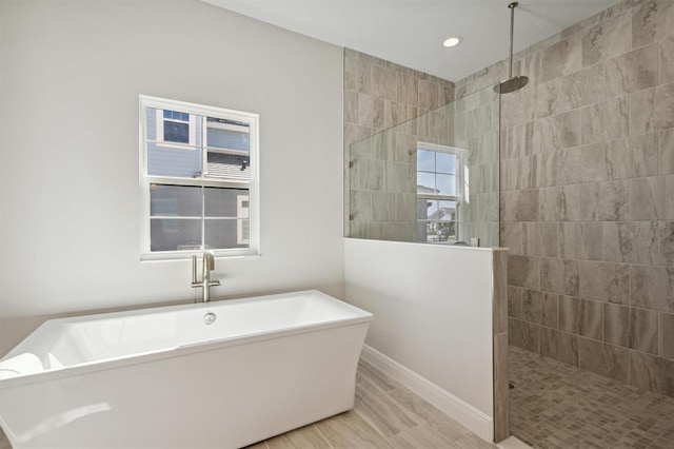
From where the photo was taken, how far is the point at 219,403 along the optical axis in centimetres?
158

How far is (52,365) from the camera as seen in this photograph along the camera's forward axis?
4.79 ft

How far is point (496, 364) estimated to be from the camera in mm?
1716

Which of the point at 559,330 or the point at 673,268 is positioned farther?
the point at 559,330

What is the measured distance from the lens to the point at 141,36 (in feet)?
7.23

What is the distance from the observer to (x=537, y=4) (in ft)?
7.88

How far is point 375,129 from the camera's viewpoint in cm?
327

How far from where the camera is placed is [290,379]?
175cm

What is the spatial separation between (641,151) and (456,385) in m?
2.14

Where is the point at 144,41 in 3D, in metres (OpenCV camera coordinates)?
(-1.40, -1.33, 2.21)

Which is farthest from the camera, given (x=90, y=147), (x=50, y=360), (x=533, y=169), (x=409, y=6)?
(x=533, y=169)

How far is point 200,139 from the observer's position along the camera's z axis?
8.23 feet

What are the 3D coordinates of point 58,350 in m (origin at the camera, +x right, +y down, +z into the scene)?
(-1.48, 0.67, 1.62)

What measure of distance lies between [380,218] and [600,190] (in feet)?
5.75

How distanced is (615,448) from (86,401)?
104 inches

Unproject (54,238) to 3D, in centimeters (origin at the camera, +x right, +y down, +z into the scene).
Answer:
(-183, 9, 198)

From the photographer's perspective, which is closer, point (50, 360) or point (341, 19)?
point (50, 360)

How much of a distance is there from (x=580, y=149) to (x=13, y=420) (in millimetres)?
3854

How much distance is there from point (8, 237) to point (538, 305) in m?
4.09

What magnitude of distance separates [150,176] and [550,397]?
330cm

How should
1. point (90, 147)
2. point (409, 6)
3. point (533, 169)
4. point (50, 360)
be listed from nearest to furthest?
point (50, 360)
point (90, 147)
point (409, 6)
point (533, 169)

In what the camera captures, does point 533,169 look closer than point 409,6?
No

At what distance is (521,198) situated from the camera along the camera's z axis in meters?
3.01
